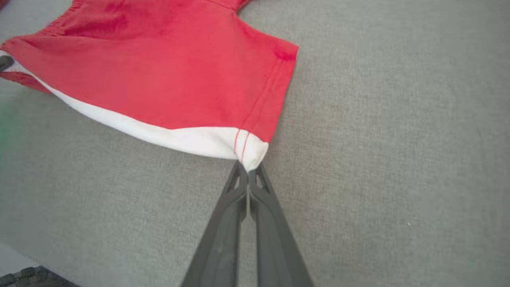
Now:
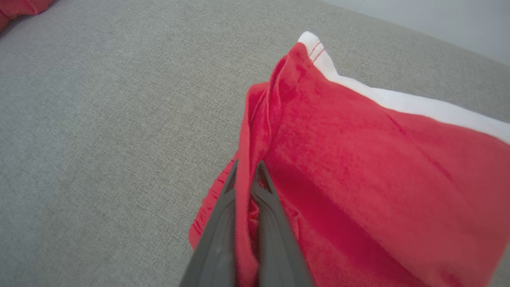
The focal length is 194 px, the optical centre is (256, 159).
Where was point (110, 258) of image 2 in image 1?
[48, 125]
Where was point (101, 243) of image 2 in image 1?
[42, 120]
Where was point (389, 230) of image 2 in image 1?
[206, 56]
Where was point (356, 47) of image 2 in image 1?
out of view
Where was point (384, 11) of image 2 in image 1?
out of view
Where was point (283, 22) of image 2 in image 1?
out of view
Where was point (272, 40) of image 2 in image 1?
out of view
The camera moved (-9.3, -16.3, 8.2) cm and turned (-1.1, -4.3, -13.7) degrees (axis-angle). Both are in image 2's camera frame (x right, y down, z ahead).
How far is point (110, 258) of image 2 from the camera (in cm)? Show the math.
Match in image 1: (48, 125)
Lens distortion: too large to triangulate
Depth ≈ 13.4 cm
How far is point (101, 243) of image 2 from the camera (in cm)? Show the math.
Match in image 1: (42, 120)
Lens distortion: too large to triangulate
Depth ≈ 13.8 cm
